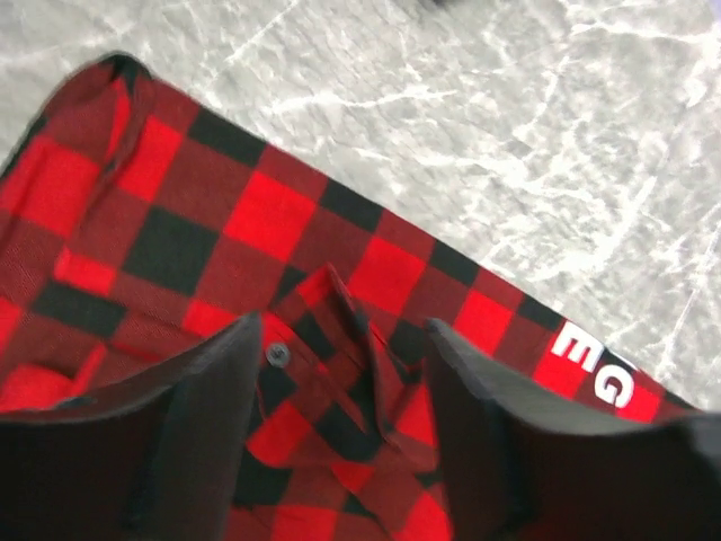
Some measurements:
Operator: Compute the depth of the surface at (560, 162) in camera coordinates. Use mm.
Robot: ~337 millimeters
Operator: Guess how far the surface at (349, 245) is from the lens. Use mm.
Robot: ~266 millimeters
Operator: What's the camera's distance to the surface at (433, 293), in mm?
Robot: ~287 millimeters
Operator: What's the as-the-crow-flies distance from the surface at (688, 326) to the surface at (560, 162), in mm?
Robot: ~204 millimeters
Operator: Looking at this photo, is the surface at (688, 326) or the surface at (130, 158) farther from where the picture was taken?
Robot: the surface at (688, 326)
